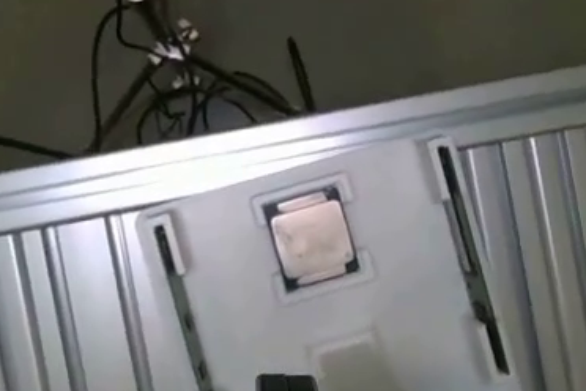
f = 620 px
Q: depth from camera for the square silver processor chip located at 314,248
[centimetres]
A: ~35.8 centimetres
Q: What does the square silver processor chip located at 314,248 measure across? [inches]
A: ~1.7 inches
